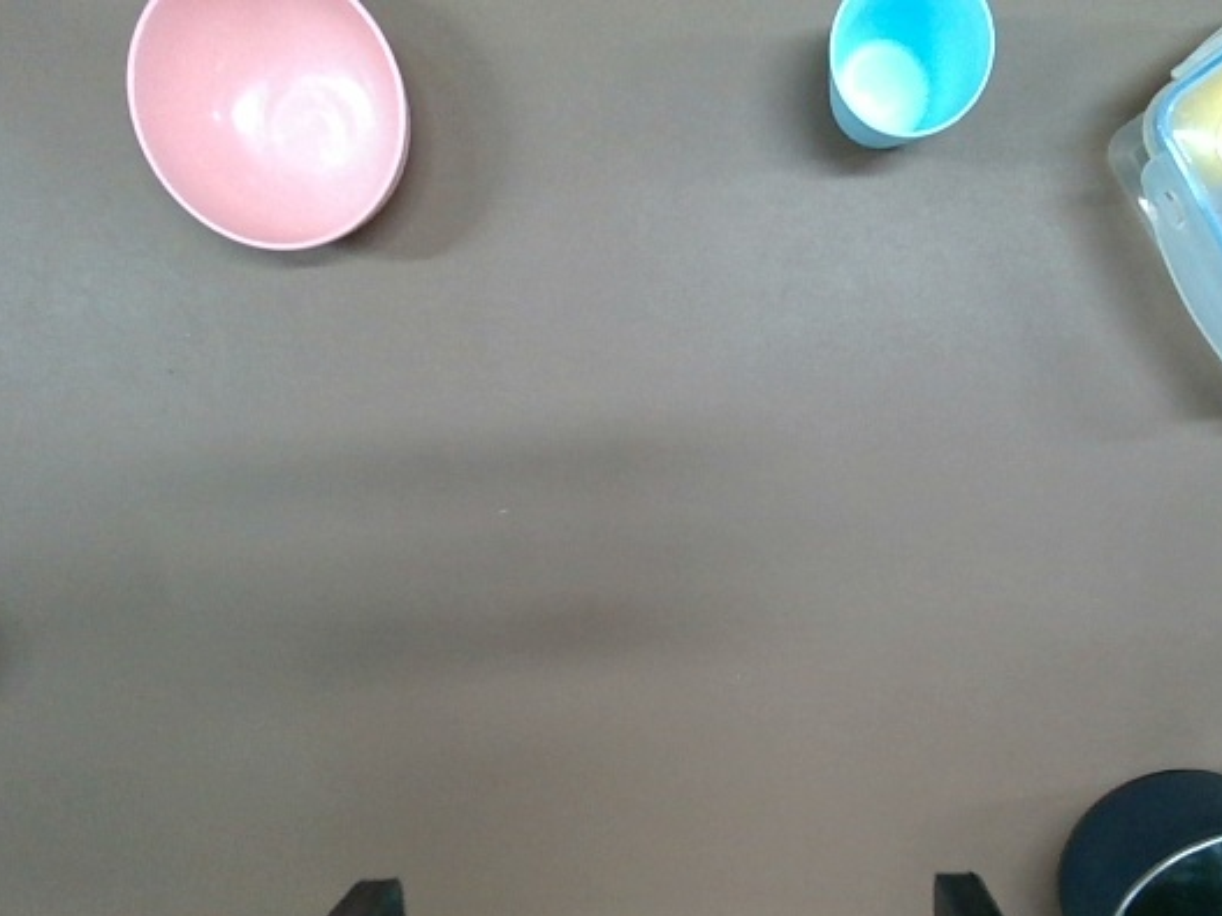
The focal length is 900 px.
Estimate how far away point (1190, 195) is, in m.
0.429
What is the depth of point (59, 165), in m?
0.488
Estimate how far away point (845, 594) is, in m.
0.556
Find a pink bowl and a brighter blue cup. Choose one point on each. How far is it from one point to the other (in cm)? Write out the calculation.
Pink bowl: pixel (267, 103), depth ≈ 46.9 cm
Brighter blue cup: pixel (910, 59), depth ≈ 47.5 cm
Difference in the image plane ≈ 34.1 cm
Depth difference = 47.5 - 46.9 = 0.6 cm
Straight-line distance = √(difference in the image plane² + depth difference²) = √(34.1² + 0.6²) = 34.1 cm
